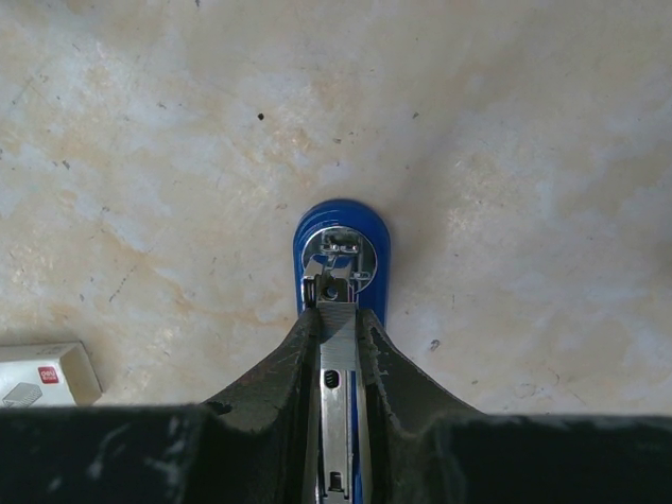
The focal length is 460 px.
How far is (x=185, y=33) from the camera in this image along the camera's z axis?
16.0 cm

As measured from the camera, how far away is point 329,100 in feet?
0.53

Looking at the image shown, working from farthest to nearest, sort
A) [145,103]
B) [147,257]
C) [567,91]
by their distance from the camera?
[147,257] → [145,103] → [567,91]

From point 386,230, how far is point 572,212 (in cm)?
6.8

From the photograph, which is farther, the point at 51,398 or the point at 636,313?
the point at 51,398

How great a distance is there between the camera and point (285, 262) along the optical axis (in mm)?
188

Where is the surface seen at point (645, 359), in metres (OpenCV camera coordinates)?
(0.126, 0.044, 0.180)

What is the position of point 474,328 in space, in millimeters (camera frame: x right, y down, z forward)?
(57, 31, 186)

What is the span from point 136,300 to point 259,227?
7.0 centimetres

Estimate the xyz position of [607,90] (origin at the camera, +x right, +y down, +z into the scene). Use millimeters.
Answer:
(89, -53, 146)

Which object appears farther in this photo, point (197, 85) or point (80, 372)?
point (80, 372)

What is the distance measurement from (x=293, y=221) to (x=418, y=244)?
49mm

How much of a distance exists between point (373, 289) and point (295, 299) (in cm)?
3.7

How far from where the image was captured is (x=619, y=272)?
0.17 meters

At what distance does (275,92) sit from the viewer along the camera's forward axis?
6.40 inches

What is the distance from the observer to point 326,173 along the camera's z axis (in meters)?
0.17

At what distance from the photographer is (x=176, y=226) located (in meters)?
0.19

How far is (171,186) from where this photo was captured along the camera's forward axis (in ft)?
0.60

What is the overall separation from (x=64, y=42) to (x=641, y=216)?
21.6 centimetres

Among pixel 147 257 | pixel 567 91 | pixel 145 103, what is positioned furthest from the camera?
pixel 147 257

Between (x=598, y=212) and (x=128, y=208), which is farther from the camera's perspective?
(x=128, y=208)

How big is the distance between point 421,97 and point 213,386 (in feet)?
0.52

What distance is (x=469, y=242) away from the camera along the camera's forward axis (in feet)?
0.57
